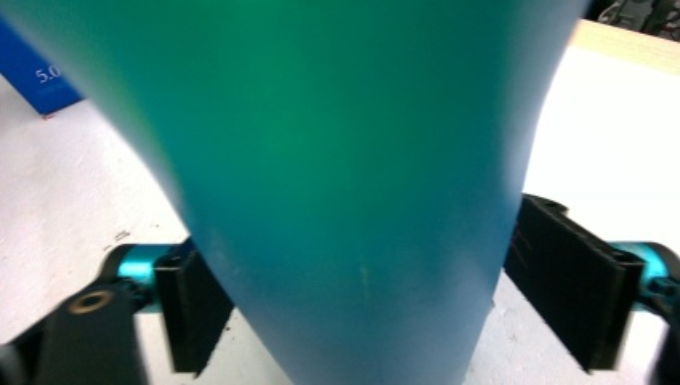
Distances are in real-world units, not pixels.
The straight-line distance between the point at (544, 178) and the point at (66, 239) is 11.1 in.
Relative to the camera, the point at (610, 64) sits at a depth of 9.9 in.
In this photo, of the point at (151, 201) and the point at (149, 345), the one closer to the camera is the point at (149, 345).
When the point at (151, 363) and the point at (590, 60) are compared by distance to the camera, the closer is the point at (151, 363).
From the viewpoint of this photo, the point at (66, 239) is 8.2 in away.
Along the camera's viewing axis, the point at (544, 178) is 7.5 in out.
